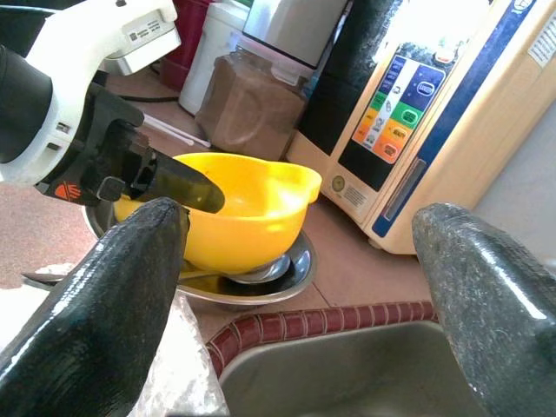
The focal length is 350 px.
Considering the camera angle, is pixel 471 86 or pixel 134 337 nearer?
pixel 134 337

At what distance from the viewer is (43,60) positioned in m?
0.159

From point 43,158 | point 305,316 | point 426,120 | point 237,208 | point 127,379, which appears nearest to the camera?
point 127,379

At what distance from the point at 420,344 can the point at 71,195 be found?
1.077 ft

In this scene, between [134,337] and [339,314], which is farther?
[339,314]

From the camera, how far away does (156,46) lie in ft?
0.617

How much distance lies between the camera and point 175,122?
50.7 centimetres

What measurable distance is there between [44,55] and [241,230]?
0.127 meters

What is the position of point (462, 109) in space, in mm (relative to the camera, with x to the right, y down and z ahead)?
(169, -84, 313)

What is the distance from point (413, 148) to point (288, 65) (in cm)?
18.9

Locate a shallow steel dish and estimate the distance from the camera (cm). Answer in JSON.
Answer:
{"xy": [301, 266], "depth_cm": 26.3}

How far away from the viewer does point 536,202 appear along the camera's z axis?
0.397 metres

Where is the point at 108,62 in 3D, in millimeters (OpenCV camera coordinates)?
(-88, -72, 180)

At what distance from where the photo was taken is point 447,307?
0.080 metres

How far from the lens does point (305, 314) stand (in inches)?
10.06

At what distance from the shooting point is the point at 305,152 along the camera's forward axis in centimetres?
47.0

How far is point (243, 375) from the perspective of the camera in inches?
9.03

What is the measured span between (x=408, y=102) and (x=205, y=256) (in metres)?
0.266
